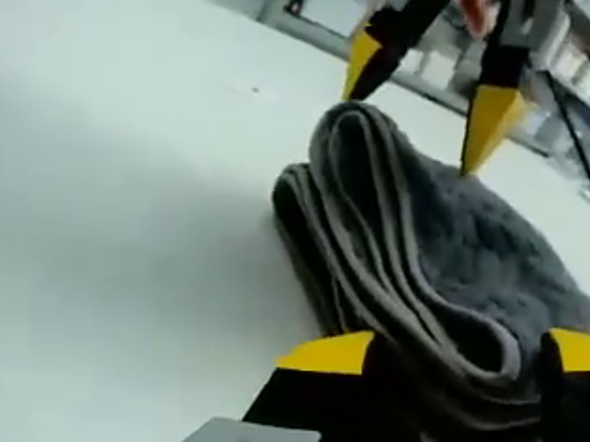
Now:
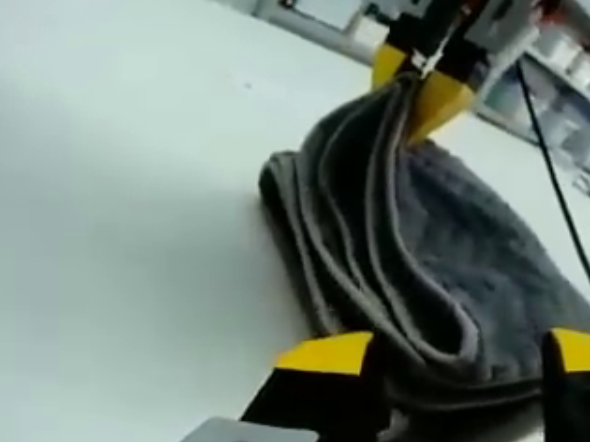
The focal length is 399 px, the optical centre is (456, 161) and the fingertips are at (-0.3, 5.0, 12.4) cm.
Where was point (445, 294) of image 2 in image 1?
[474, 316]
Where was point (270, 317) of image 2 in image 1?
[287, 330]
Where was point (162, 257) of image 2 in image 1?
[174, 264]
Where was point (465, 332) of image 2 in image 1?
[503, 348]
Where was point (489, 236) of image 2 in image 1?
[511, 251]
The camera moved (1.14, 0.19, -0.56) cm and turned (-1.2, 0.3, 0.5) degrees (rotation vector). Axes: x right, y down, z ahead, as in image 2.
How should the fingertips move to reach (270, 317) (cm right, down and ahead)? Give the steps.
Same point in image 1: (287, 330)
Lens distortion: too large to triangulate
Depth by eye ≈ 15.0 cm
Right of the camera ≈ -8.1 cm
Down from the camera ≈ 6.8 cm
Offset = (right, down, depth) - fingertips = (-8.1, 6.8, 15.0) - (-0.3, 5.0, 12.4) = (-7.8, 1.8, 2.6) cm
Would the fingertips close on that exact spot? no
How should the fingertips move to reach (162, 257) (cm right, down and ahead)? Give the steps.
Same point in image 1: (174, 264)
Lens distortion: too large to triangulate
Depth by eye ≈ 13.6 cm
Right of the camera ≈ -12.9 cm
Down from the camera ≈ 4.2 cm
Offset = (right, down, depth) - fingertips = (-12.9, 4.2, 13.6) - (-0.3, 5.0, 12.4) = (-12.6, -0.8, 1.2) cm
Would the fingertips close on that exact spot? no
